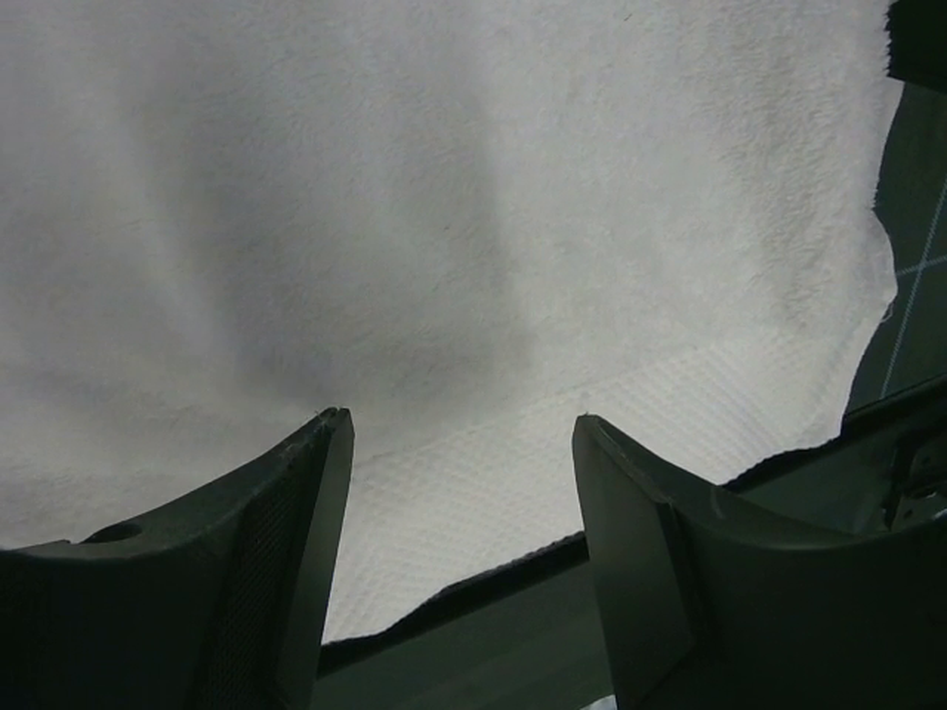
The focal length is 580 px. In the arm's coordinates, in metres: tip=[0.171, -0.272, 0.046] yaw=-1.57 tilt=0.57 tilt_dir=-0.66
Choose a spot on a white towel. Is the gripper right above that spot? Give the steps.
White towel: at (481, 222)
Going straight down, the gripper lands at: (422, 374)
Gap right in the picture ≈ 0.018 m
Gap up in the picture ≈ 0.045 m
Picture right, in the arm's axes = (cos(yaw), sin(yaw)) = (cos(-1.57), sin(-1.57)) = (0.001, -1.000)
Picture up, in the arm's axes = (-sin(yaw), cos(yaw)) = (1.000, 0.001)
Move = gap right * picture right + gap up * picture up = 0.018 * (0.001, -1.000) + 0.045 * (1.000, 0.001) = (0.045, -0.018) m
Target = tip + move = (0.171, -0.272) + (0.045, -0.018) = (0.216, -0.290) m
Distance to move = sqrt(0.045^2 + (-0.018)^2) = 0.048 m
Lined up (within 0.02 m)? 0.048 >= 0.02, so no
